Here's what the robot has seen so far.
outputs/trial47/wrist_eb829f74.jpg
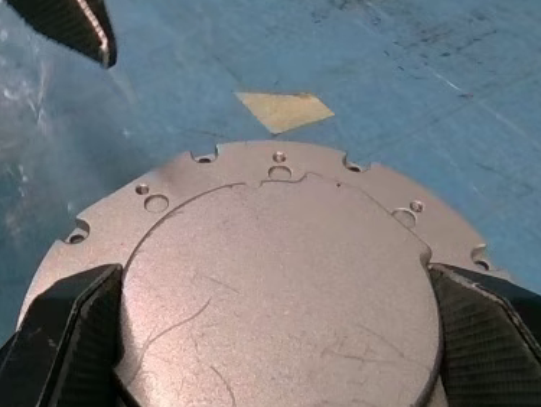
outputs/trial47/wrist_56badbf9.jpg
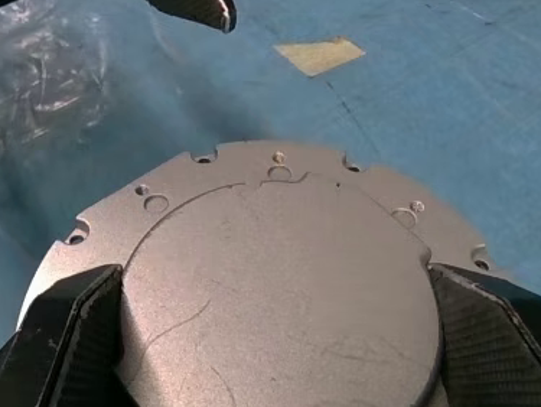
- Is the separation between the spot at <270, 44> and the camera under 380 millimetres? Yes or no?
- yes
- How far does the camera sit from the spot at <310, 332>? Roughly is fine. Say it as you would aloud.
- ninety-one millimetres
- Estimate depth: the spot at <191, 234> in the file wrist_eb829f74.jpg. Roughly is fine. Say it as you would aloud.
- one hundred four millimetres
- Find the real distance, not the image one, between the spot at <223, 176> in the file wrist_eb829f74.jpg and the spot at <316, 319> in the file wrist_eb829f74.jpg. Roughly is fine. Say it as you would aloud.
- forty-one millimetres
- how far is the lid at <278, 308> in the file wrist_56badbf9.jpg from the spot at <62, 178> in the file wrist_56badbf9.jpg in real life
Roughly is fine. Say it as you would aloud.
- one hundred thirty-six millimetres
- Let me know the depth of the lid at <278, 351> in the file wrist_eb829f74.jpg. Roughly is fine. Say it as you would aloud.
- ninety millimetres
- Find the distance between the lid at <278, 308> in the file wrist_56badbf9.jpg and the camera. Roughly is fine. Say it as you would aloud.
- ninety-four millimetres
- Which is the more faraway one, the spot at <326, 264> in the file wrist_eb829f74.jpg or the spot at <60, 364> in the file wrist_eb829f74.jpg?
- the spot at <326, 264> in the file wrist_eb829f74.jpg
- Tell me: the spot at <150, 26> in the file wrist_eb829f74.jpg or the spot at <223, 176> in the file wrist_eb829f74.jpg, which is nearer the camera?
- the spot at <223, 176> in the file wrist_eb829f74.jpg
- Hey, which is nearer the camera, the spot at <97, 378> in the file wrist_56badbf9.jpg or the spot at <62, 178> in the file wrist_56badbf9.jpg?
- the spot at <97, 378> in the file wrist_56badbf9.jpg
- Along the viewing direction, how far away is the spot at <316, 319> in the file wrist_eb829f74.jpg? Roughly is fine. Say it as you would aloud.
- ninety-four millimetres
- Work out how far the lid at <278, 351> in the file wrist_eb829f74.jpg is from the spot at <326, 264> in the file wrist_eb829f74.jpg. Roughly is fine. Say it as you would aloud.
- nineteen millimetres
